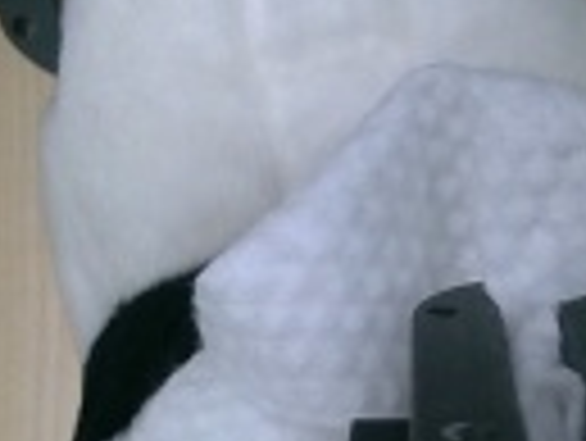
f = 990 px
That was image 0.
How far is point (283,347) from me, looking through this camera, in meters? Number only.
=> 0.109
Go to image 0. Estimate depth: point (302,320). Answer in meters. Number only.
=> 0.108
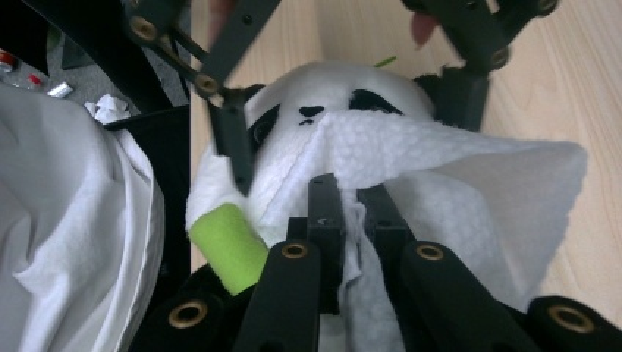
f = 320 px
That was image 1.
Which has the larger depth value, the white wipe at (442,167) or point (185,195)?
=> point (185,195)
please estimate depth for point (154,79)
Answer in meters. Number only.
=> 0.484
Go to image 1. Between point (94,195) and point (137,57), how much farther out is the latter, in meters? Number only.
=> 0.158
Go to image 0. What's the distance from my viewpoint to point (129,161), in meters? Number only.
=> 0.156
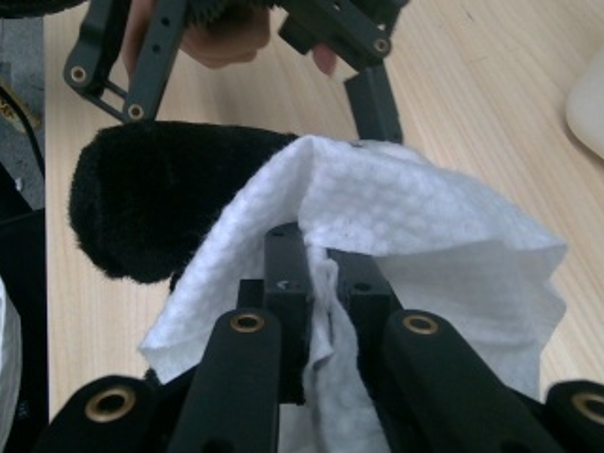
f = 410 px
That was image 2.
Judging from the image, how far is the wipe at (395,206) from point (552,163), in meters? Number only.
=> 0.229
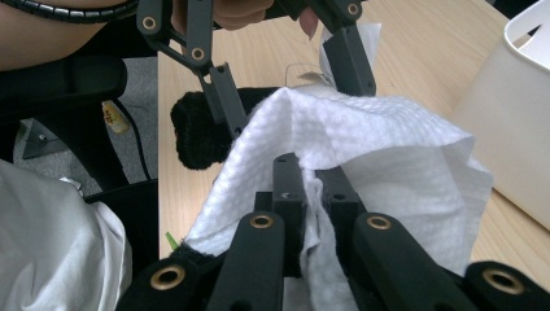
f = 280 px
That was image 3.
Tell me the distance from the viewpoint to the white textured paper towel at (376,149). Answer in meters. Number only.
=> 0.094
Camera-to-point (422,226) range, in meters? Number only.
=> 0.108
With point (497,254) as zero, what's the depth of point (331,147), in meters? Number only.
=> -0.176
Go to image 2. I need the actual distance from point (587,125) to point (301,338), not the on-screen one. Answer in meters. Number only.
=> 0.268
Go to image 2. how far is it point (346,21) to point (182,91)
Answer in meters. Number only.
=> 0.188
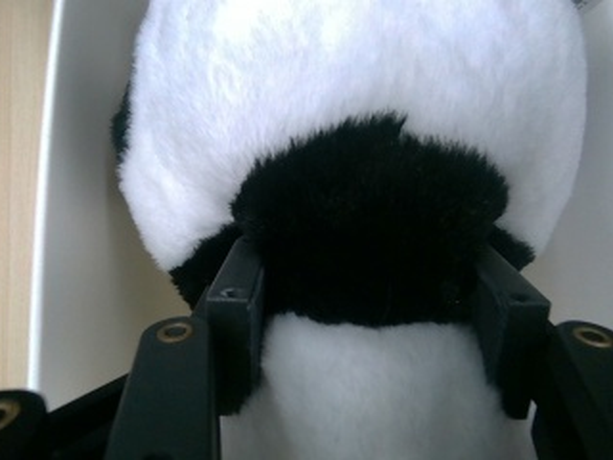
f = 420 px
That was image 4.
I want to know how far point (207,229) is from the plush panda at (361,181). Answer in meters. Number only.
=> 0.036
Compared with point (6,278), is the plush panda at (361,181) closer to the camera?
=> yes
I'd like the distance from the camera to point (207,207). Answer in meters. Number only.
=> 0.089
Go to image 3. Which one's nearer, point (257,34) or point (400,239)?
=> point (400,239)
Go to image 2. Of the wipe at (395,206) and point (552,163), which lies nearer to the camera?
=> wipe at (395,206)
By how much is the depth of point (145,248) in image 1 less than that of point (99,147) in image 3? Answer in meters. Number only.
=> 0.213
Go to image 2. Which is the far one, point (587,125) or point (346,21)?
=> point (587,125)
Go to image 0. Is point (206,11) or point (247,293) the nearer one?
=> point (247,293)
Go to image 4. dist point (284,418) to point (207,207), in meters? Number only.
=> 0.045
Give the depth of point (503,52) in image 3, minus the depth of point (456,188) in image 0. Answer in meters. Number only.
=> 0.114
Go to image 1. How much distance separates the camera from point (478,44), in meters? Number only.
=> 0.118
